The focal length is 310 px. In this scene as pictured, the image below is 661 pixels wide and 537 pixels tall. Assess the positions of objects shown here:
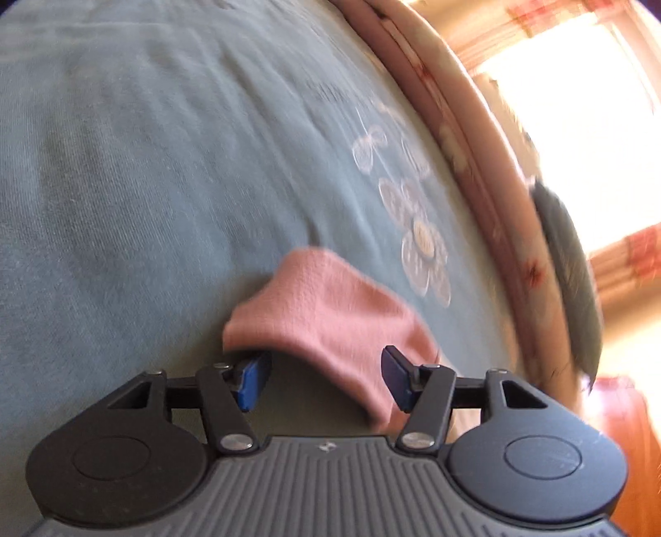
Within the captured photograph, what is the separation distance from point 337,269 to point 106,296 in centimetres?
11.7

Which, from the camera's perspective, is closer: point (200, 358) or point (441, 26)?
point (200, 358)

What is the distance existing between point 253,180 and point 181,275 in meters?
0.082

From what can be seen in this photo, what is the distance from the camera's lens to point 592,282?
27.71 inches

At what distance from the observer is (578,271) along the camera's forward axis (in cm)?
68.7

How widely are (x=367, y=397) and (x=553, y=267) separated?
32.54 inches

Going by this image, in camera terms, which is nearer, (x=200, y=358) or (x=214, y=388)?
(x=214, y=388)

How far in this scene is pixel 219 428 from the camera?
6.4cm

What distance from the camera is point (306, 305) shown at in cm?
14.0

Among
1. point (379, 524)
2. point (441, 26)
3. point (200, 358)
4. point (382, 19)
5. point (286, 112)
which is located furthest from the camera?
point (441, 26)

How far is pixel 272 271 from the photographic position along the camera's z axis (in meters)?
0.172

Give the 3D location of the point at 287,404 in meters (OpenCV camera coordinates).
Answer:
(-0.020, 0.064, 0.149)

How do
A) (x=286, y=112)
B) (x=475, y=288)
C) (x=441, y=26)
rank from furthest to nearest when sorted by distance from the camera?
(x=441, y=26) → (x=475, y=288) → (x=286, y=112)

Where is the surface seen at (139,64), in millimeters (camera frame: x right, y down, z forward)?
(-121, -139, 134)

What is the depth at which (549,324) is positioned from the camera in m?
0.686

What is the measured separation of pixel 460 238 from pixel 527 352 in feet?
1.722

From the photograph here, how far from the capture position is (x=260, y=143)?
198 millimetres

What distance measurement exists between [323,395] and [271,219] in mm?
108

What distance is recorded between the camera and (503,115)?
1729 mm

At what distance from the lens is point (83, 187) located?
0.100 metres

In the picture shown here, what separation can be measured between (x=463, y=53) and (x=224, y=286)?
7.817 feet

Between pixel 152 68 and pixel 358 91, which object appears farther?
pixel 358 91

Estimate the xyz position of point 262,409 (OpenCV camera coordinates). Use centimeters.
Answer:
(-3.1, 6.3, 13.7)
